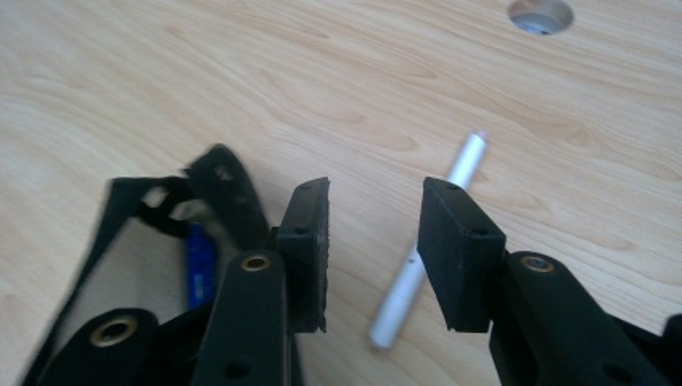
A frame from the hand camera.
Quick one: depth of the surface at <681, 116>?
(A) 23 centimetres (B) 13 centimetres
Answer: (A)
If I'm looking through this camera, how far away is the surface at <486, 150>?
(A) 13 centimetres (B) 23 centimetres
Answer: (B)
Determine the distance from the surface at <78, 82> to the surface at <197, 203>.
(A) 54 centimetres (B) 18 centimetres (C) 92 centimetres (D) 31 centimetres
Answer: (B)
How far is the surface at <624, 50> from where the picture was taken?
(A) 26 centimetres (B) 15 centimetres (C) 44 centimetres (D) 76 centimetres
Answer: (A)
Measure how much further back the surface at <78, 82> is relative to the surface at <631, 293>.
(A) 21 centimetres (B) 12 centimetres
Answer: (B)
